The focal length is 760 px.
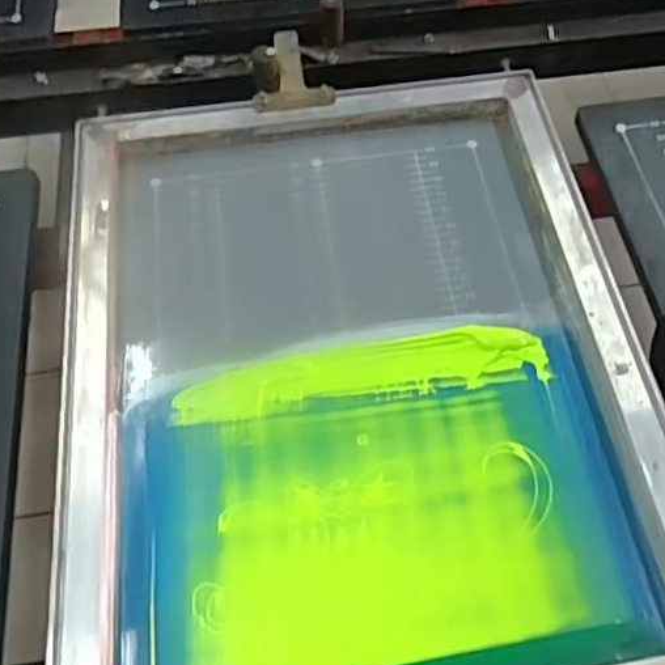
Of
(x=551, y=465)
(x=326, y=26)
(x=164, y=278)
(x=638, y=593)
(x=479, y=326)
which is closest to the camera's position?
(x=638, y=593)

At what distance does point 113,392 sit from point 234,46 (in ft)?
1.363

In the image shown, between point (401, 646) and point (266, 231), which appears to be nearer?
point (401, 646)

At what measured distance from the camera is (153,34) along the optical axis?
829 mm

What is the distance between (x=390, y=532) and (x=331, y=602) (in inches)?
2.59

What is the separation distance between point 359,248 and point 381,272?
35mm

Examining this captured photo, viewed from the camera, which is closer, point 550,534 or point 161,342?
point 550,534

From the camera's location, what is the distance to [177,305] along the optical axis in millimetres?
694

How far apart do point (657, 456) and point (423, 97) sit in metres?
0.417

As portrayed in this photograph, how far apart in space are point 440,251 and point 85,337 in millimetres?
317

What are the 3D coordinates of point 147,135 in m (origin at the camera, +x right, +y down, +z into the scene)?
(-0.180, -0.194, 0.759)

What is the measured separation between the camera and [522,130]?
73.5cm

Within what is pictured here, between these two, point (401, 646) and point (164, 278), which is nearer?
point (401, 646)

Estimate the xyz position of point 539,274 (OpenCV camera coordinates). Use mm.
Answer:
(189, -53, 677)

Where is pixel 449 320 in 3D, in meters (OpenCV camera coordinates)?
(0.103, -0.011, 0.652)

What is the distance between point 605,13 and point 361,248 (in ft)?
1.360

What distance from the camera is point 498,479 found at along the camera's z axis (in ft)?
1.904

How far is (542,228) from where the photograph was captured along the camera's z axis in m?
0.686

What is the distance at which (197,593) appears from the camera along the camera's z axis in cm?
55.4

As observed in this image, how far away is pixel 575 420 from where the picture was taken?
1.984ft

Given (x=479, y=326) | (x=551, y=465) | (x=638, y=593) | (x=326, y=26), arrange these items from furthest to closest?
(x=326, y=26) → (x=479, y=326) → (x=551, y=465) → (x=638, y=593)

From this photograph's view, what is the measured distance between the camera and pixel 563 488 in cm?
57.5

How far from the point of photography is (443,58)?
31.16 inches
